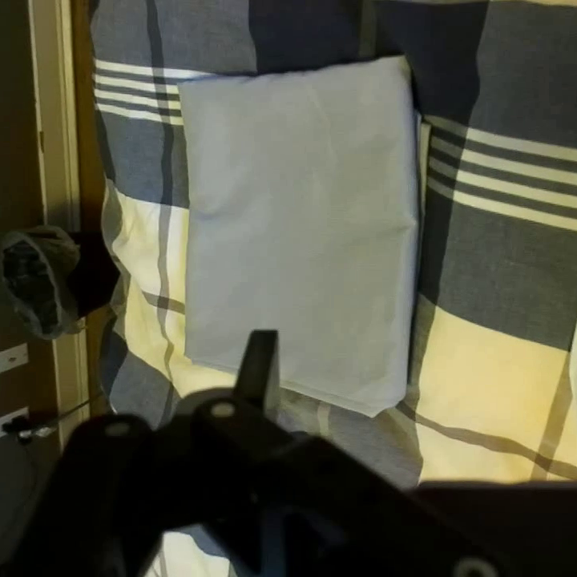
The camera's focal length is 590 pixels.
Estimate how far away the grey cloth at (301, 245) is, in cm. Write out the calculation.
True size ≈ 20.1 cm
Endpoints: (297, 73), (305, 393)
Size in pixels = sqrt((305 - 297)^2 + (393 - 73)^2) = 320 px
Distance = focal length * true size / size in pixels = 590 * 20.1 / 320 = 37.1 cm
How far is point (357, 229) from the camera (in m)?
0.352
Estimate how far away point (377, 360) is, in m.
0.354
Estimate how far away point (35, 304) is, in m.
1.549
